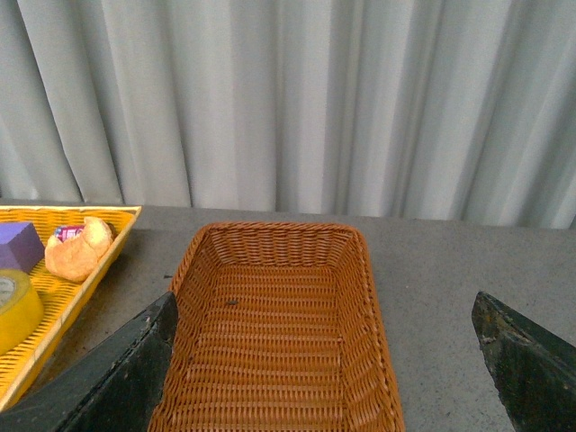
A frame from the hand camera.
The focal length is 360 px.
Robot gripper question: is the brown basket at (281, 346) more than 21 centimeters from the fingertips in a straight line? yes
The gripper should back off from the yellow basket at (29, 360); which way should it move sideways? right
Down or up — which way should the gripper shift in the frame to approach the yellow basket at (29, 360)? down
